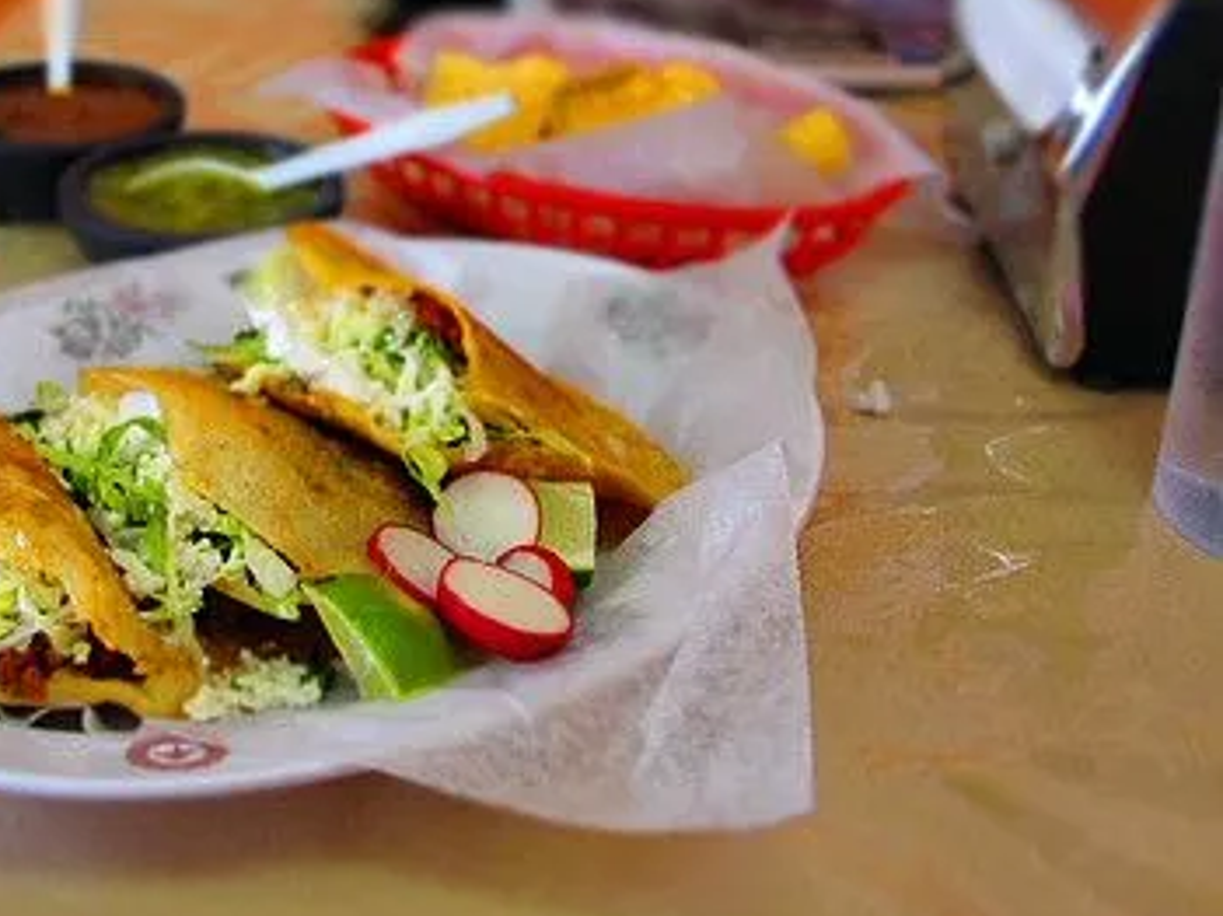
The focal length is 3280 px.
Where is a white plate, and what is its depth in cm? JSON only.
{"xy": [207, 309], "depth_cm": 100.8}
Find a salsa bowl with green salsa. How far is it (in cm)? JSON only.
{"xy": [183, 197], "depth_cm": 108.1}
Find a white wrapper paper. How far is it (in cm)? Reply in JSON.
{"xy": [480, 735], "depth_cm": 77.4}
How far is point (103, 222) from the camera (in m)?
1.050
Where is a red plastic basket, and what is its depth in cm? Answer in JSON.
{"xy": [613, 215], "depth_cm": 103.0}
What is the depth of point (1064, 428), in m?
0.971
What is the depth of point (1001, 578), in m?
0.891
